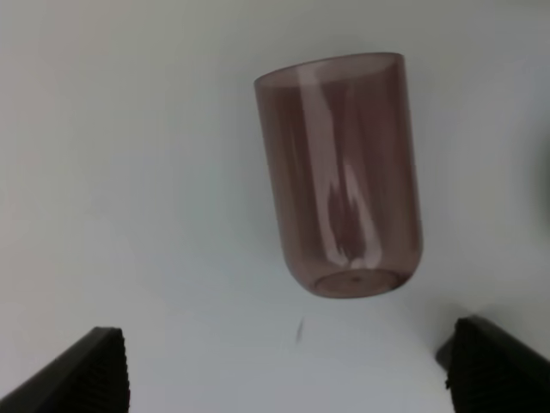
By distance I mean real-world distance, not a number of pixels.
Measure the point at (242, 108) to the point at (471, 30), straight line.
Answer:
It's about 0.132m.
I want to know how far the point at (192, 211) is from the camera.
Answer:
Roughly 0.286m from the viewpoint.
Estimate how far the point at (481, 292) lies from the point at (52, 131) in the physical scene.
Answer:
It comes to 0.250m.
Say the depth of the point at (52, 131).
Answer:
Roughly 0.283m from the viewpoint.
